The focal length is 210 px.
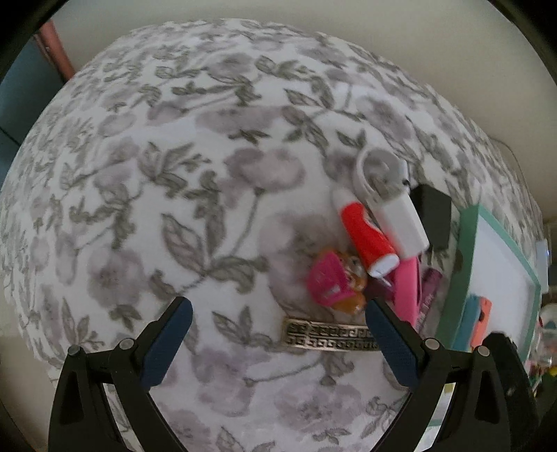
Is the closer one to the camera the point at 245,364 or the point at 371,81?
the point at 245,364

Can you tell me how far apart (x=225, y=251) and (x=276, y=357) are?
0.294 feet

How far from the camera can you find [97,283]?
0.143 metres

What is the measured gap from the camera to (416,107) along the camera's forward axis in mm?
211

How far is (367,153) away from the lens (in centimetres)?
16.8

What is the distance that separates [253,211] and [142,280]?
0.109 meters

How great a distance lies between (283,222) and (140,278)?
0.416ft

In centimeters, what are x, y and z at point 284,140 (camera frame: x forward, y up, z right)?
(18.2, 9.0, 0.7)

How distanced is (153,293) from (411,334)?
174 millimetres

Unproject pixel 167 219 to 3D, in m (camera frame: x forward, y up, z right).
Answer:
(0.160, 0.016, -0.090)

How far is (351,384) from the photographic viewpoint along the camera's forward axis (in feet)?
0.462

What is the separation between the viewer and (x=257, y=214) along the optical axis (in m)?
0.166

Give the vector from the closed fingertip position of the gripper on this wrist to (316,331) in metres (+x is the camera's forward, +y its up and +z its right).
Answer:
(0.005, -0.029, 0.027)

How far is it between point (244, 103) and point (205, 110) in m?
0.042

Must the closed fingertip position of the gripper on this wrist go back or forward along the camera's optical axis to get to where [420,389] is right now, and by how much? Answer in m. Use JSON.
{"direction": "back", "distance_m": 0.088}

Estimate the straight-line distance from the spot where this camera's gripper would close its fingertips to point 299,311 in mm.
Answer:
34

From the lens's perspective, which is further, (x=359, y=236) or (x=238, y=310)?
(x=238, y=310)

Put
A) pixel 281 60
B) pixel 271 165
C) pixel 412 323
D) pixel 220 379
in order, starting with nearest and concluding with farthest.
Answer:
pixel 412 323
pixel 220 379
pixel 271 165
pixel 281 60

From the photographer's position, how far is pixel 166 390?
0.423 ft

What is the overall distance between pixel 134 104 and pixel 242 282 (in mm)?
265

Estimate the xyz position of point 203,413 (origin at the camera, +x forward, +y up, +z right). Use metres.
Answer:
(0.127, -0.147, -0.062)

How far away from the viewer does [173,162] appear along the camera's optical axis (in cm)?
17.0

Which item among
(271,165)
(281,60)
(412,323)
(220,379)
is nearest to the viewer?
(412,323)

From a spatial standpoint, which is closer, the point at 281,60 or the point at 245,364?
the point at 245,364

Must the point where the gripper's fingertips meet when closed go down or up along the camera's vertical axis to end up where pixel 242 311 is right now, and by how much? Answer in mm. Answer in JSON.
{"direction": "down", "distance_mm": 19}

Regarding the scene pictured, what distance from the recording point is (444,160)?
0.192m

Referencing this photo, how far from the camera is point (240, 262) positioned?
15.8 centimetres
